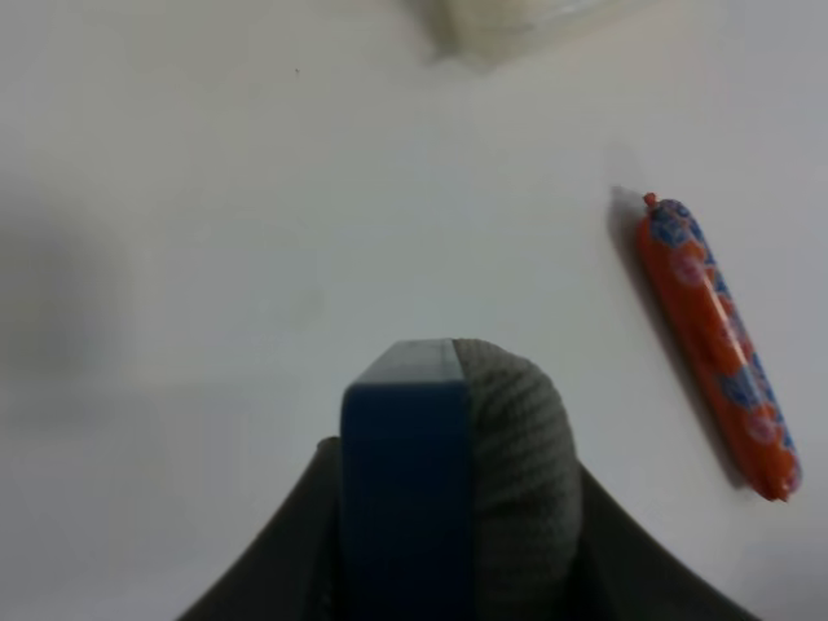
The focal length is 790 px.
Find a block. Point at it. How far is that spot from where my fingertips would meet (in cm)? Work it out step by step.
Where the fingertips would meet: pixel (442, 495), depth ≈ 12.0 cm
Block: pixel (459, 467), depth ≈ 8.0 cm
Forward = object depth - fingertip depth = 8.0 - 12.0 = -4.0 cm
Right of the fingertips ≈ 0.1 cm
Down from the fingertips ≈ -1.2 cm
Straight-line distance = √(forward² + right² + down²) = √((-4.0)² + 0.1² + (-1.2)²) = 4.2 cm
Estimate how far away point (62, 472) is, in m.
0.23
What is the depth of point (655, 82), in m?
0.37
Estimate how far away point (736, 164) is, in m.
0.41
